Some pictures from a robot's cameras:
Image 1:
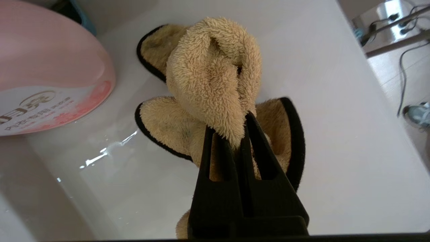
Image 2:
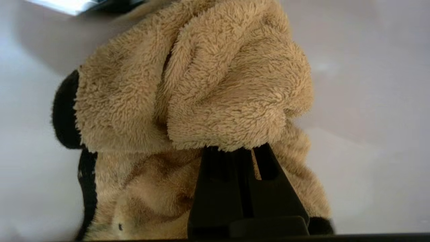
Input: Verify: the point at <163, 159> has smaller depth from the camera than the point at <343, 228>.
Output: Yes.
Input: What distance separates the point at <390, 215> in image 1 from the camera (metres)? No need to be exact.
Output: 0.27 m.
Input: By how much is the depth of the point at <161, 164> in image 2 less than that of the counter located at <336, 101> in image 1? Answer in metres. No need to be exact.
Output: 0.14 m.
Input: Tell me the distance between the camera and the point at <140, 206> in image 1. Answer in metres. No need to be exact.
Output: 0.24 m.
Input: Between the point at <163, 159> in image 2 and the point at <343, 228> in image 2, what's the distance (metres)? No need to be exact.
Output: 0.18 m.
